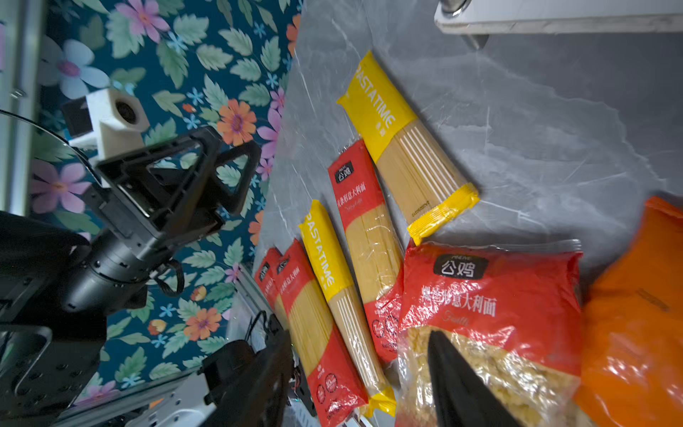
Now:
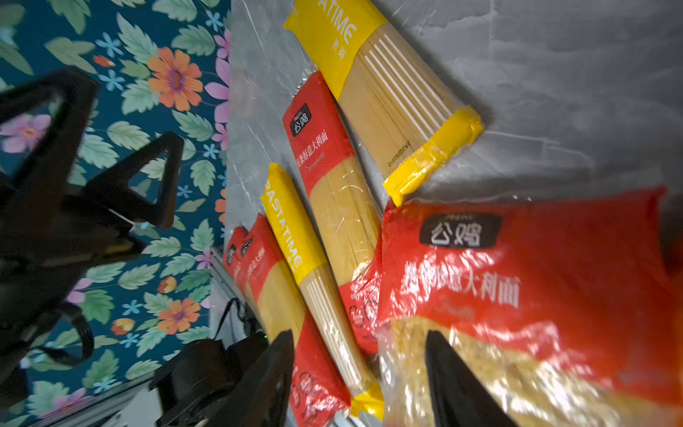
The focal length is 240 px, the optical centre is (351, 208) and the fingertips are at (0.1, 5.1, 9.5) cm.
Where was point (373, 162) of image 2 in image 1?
[399, 210]
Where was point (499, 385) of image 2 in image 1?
[483, 370]
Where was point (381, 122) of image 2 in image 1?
[408, 185]
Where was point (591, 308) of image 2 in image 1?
[536, 318]
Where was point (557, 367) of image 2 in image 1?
[515, 354]
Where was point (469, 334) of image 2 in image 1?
[464, 335]
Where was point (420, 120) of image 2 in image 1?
[437, 187]
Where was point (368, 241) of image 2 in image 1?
[391, 269]
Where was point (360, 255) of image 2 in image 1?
[385, 279]
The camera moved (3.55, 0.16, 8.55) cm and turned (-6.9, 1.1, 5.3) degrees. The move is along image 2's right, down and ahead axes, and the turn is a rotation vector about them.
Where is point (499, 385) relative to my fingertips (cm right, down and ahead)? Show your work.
Match in image 1: (483, 370)
Lens distortion: small
With the camera's turn undone = (483, 370) rotated by (6.9, -1.1, -5.3) degrees = (481, 318)
Shift in y = 318 − 385 = -67 px
Pixels from centre = 318 − 208 = 110 px
Depth = (focal length × move down − pixels from centre × move ahead) / shift = (240 × 0.16 − 110 × 8.55) / (-67) = (38.4 − 940.5) / (-67) = -902.1 / (-67) = 13.5 cm
Right of the camera ≈ 8.3 cm
Down from the camera ≈ 9.3 cm
Offset = (right, down, depth) − fingertips = (8.3, 9.3, 13.5) − (0.1, 5.1, 9.5) = (8.2, 4.2, 4.0) cm
Between the fingers? no
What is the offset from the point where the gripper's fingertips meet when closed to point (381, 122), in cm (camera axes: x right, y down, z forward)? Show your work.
Match in image 1: (408, 185)
Lens distortion: small, but non-square pixels can throw off triangulation
Depth by eye ≈ 21.8 cm
Right of the camera ≈ 2.7 cm
Down from the camera ≈ -7.2 cm
Offset = (right, down, depth) − fingertips = (2.7, -7.2, 21.8) − (0.1, 5.1, 9.5) = (2.6, -12.3, 12.3) cm
Between the fingers? no
